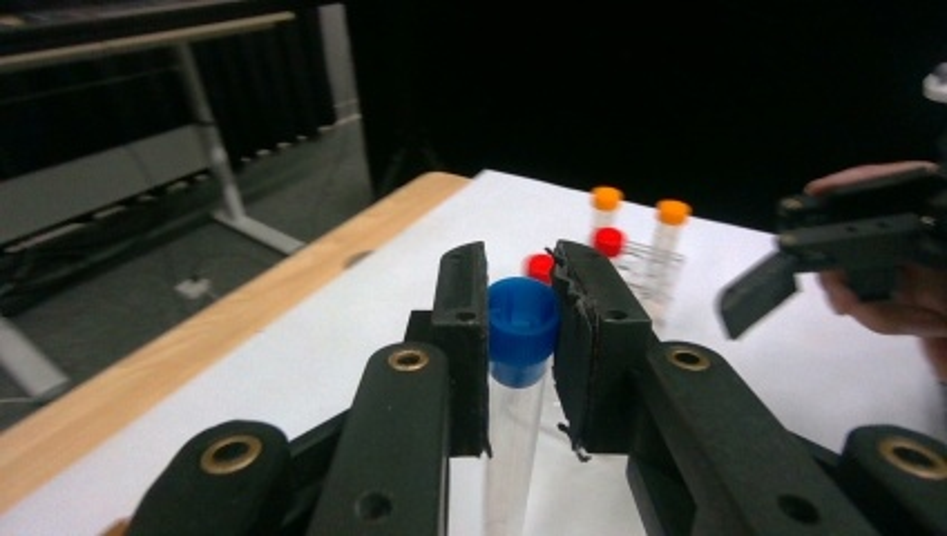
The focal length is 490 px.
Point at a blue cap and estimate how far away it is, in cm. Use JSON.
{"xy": [523, 307], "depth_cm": 9.3}
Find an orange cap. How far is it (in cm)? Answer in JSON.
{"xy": [673, 208], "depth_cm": 35.2}
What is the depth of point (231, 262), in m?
1.634
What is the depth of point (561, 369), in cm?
9.1
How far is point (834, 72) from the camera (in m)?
0.760
